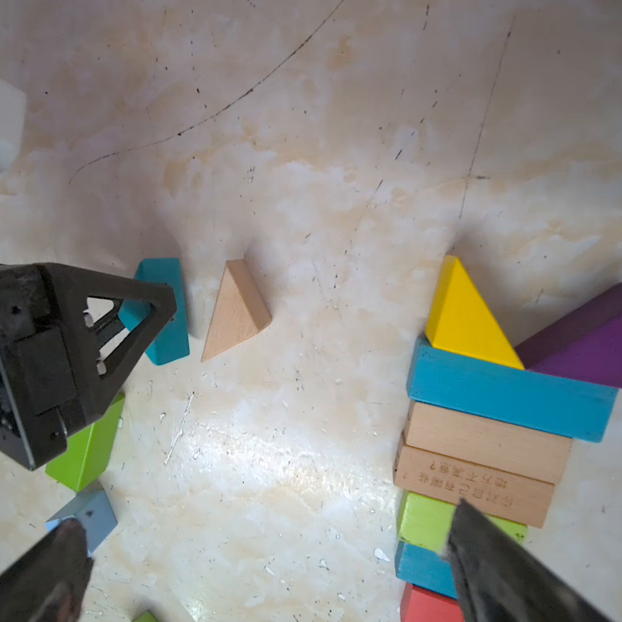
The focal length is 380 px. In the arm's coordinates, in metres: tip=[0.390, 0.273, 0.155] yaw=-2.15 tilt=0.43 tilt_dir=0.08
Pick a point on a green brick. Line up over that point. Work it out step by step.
Green brick: pixel (79, 465)
Going straight down, the gripper lands at: (333, 381)
Error right in the picture: about -0.164 m
Error up in the picture: about -0.060 m
Picture right, in the arm's axes = (cos(yaw), sin(yaw)) = (cos(-2.15), sin(-2.15)) = (-0.547, -0.837)
Picture up, in the arm's axes = (-sin(yaw), cos(yaw)) = (0.837, -0.547)
Move = error right * picture right + error up * picture up = -0.164 * (-0.547, -0.837) + (-0.060) * (0.837, -0.547) = (0.039, 0.170) m
Goal = tip + move = (0.390, 0.273) + (0.039, 0.170) = (0.429, 0.443) m
Distance to move = sqrt(0.039^2 + 0.170^2) = 0.174 m
Lined up before moving (within 0.02 m)? 0.174 >= 0.02, so no
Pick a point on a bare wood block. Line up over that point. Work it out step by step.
Bare wood block: pixel (506, 447)
Going straight down, the gripper lands at: (333, 381)
Error right in the picture: about 0.091 m
Error up in the picture: about -0.022 m
Picture right, in the arm's axes = (cos(yaw), sin(yaw)) = (cos(-2.15), sin(-2.15)) = (-0.547, -0.837)
Picture up, in the arm's axes = (-sin(yaw), cos(yaw)) = (0.837, -0.547)
Move = error right * picture right + error up * picture up = 0.091 * (-0.547, -0.837) + (-0.022) * (0.837, -0.547) = (-0.068, -0.064) m
Goal = tip + move = (0.390, 0.273) + (-0.068, -0.064) = (0.322, 0.209) m
Distance to move = sqrt((-0.068)^2 + (-0.064)^2) = 0.093 m
Lined up before moving (within 0.02 m)? 0.093 >= 0.02, so no
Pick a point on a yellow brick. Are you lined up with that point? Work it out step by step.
Yellow brick: pixel (462, 326)
Going straight down, the gripper lands at: (333, 381)
Error right in the picture: about 0.062 m
Error up in the picture: about 0.038 m
Picture right, in the arm's axes = (cos(yaw), sin(yaw)) = (cos(-2.15), sin(-2.15)) = (-0.547, -0.837)
Picture up, in the arm's axes = (-sin(yaw), cos(yaw)) = (0.837, -0.547)
Move = error right * picture right + error up * picture up = 0.062 * (-0.547, -0.837) + 0.038 * (0.837, -0.547) = (-0.002, -0.073) m
Goal = tip + move = (0.390, 0.273) + (-0.002, -0.073) = (0.388, 0.200) m
Distance to move = sqrt((-0.002)^2 + (-0.073)^2) = 0.073 m
Lined up (within 0.02 m)? 0.073 >= 0.02, so no
